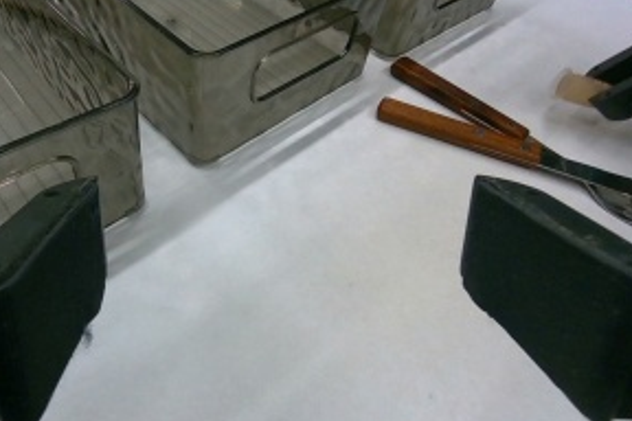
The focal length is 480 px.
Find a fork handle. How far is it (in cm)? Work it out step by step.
Pixel: (505, 148)
Edge pixels: (377, 110), (540, 155)
Apparent size = √((540 - 377)² + (155 - 110)²) = 169 px
Physical size ≈ 9.8 cm
Depth = focal length × physical size / apparent size = 480 × 9.8 / 169 = 27.8 cm
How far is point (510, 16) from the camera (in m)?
0.409
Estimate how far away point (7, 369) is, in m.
0.064
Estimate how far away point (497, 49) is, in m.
0.374
